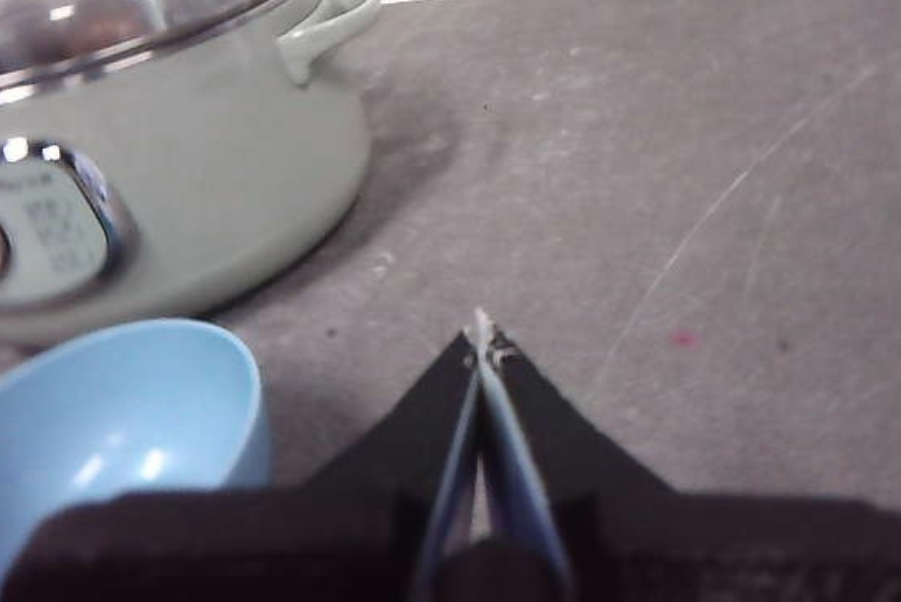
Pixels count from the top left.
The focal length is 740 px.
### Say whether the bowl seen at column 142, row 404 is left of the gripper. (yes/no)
Yes.

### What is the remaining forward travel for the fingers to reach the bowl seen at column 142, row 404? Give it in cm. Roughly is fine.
12

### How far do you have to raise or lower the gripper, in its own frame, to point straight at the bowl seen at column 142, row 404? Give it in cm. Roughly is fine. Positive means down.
10

